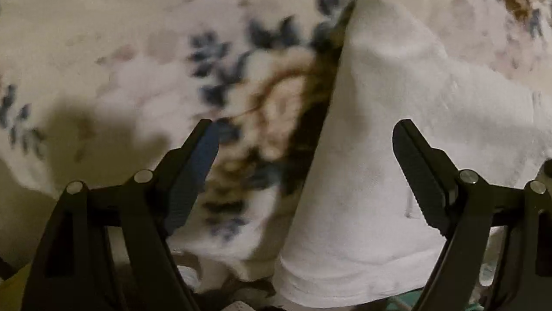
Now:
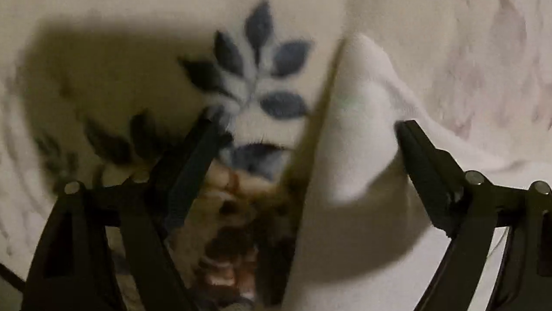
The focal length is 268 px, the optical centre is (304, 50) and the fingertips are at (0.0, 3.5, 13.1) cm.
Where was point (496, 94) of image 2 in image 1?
[458, 43]
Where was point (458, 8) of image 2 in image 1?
out of view
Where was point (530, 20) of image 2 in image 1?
[478, 9]
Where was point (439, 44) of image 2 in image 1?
[422, 8]
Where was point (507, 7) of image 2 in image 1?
out of view
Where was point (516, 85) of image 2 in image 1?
[471, 43]
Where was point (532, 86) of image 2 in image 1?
[483, 47]
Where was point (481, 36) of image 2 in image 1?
[444, 10]
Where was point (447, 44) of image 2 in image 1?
[426, 9]
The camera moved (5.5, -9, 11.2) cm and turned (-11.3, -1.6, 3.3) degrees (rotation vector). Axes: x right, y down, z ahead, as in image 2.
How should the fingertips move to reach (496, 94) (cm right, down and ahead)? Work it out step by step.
Same point in image 1: (458, 43)
Lens distortion: too large to triangulate
Depth by eye ≈ 12.3 cm
Right of the camera ≈ 11.0 cm
Down from the camera ≈ 2.5 cm
From the fingertips = (right, down, depth) − fingertips = (11.0, 2.5, 12.3) − (0.0, 3.5, 13.1) = (11.0, -1.0, -0.8) cm
Between the fingers? no
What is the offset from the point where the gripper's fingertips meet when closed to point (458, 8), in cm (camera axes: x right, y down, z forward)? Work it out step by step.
Same point in image 1: out of view, so can't triangulate
Depth by eye ≈ 11.4 cm
Right of the camera ≈ 7.5 cm
Down from the camera ≈ -2.1 cm
From the fingertips = (right, down, depth) − fingertips = (7.5, -2.1, 11.4) − (0.0, 3.5, 13.1) = (7.5, -5.6, -1.7) cm
Between the fingers? no
